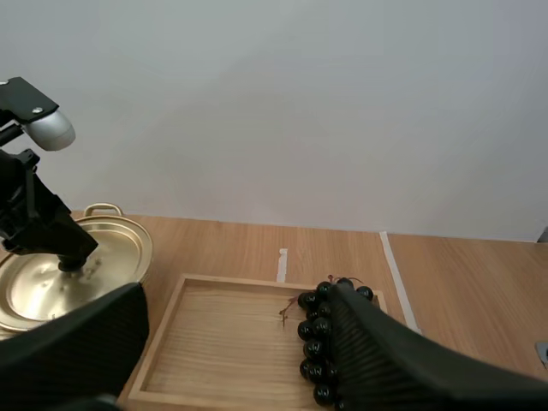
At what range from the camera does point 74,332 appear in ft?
0.251

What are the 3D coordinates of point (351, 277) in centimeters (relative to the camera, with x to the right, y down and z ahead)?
(10.6, 9.7, 46.6)

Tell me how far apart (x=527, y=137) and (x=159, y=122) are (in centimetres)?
50.6

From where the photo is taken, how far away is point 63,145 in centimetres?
25.3

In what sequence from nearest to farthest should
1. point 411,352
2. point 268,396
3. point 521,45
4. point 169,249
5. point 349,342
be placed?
point 411,352 < point 349,342 < point 268,396 < point 521,45 < point 169,249

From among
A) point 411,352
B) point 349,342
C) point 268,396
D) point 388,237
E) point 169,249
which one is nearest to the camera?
point 411,352

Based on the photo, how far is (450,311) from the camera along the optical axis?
425 millimetres

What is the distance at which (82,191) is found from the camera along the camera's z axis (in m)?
0.548

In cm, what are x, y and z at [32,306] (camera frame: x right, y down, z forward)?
(-24.1, 9.6, 32.4)

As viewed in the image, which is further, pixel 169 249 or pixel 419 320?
pixel 169 249

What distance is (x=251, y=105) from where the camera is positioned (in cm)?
44.4

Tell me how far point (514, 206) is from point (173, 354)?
527 mm

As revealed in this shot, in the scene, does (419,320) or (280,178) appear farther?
(280,178)

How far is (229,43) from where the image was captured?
400 mm

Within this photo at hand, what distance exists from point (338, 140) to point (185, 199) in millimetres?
261

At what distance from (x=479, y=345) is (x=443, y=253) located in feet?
0.532

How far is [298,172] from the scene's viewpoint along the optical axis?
0.499 metres

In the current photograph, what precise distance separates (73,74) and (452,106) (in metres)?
0.499

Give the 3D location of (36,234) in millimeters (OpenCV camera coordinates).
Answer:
(-195, 21, 268)

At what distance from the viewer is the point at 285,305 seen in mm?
414

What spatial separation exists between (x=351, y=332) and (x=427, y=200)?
473 millimetres

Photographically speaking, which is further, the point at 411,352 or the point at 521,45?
the point at 521,45

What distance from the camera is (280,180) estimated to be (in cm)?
50.9
